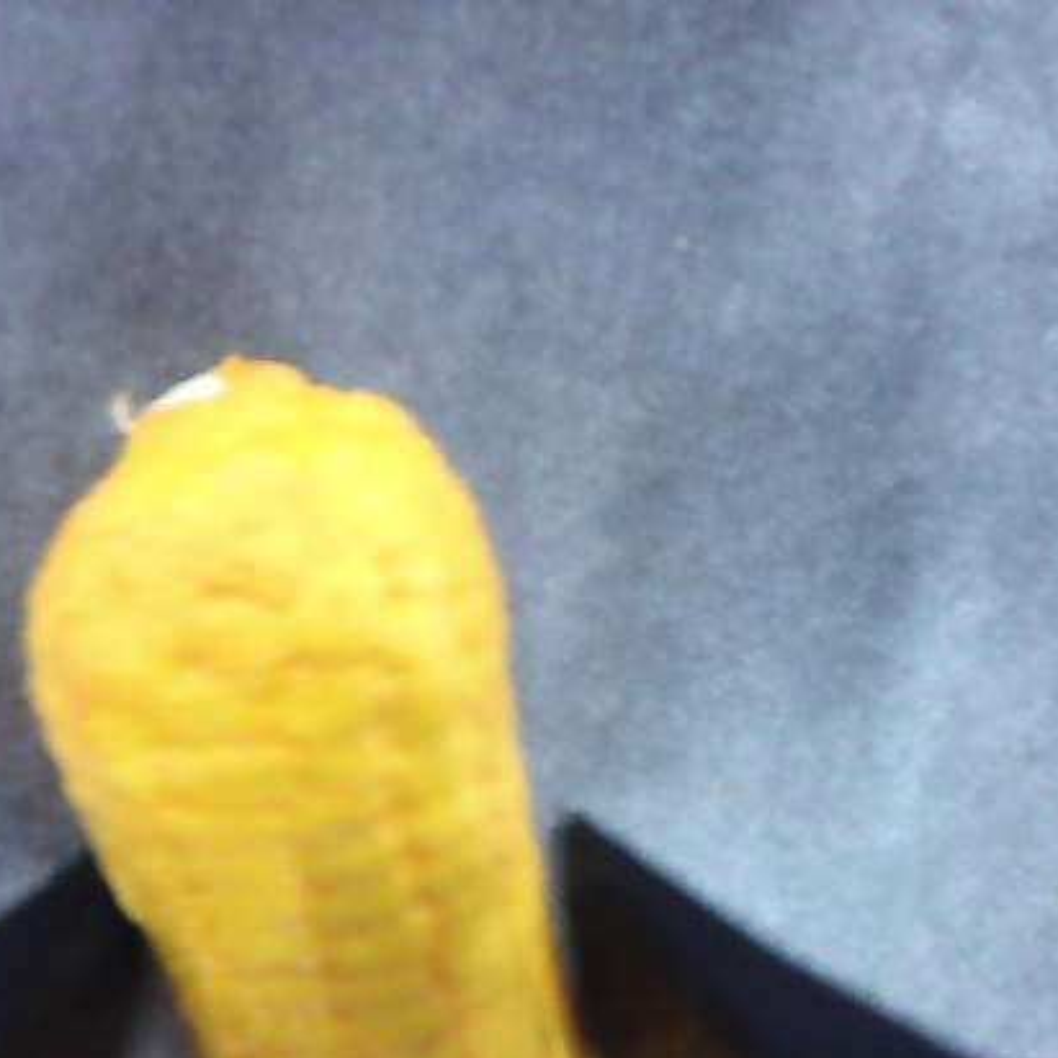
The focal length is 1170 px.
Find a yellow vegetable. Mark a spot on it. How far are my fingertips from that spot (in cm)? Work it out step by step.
Where the fingertips would meet: at (355, 855), depth ~ 13.3 cm
Yellow vegetable: at (289, 825), depth ~ 10.1 cm
Ahead = object depth - fingertip depth = 10.1 - 13.3 = -3.2 cm
Right of the fingertips ~ -0.6 cm
Down from the fingertips ~ -0.9 cm
Distance = sqrt(ahead**2 + right**2 + down**2) = sqrt((-3.2)**2 + (-0.6)**2 + (-0.9)**2) = 3.4 cm
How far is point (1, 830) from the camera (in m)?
0.139
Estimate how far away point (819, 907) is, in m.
0.158
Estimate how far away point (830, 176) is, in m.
0.141
